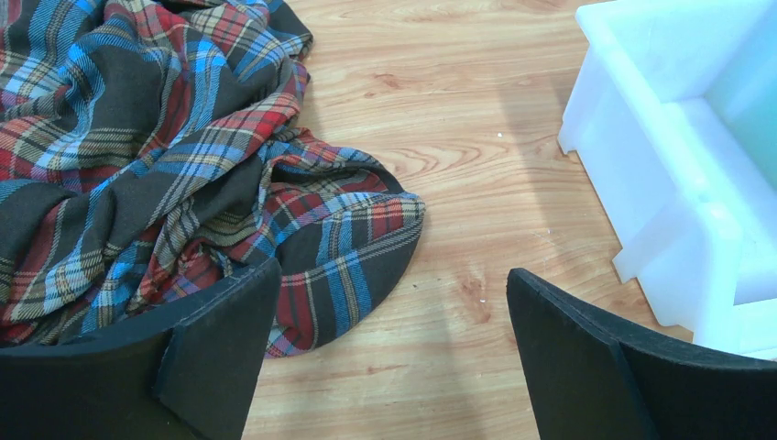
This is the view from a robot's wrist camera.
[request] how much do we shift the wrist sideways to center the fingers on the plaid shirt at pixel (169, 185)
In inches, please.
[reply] The left/right gap between the gripper fingers and the plaid shirt at pixel (169, 185) measures 4 in left.
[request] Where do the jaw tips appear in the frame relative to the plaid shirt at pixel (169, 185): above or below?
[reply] In the frame, the jaw tips are below the plaid shirt at pixel (169, 185).
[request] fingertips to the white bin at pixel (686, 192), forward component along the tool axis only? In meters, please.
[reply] Along where the gripper points, the separation between its tips and the white bin at pixel (686, 192) is 0.03 m.
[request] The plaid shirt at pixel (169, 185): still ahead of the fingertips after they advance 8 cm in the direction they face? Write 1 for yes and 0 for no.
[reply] 0
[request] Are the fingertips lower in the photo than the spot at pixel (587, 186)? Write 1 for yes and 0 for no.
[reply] 1.
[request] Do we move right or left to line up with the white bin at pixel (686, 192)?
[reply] Aligning the TCP with the white bin at pixel (686, 192) requires a shift to the right.
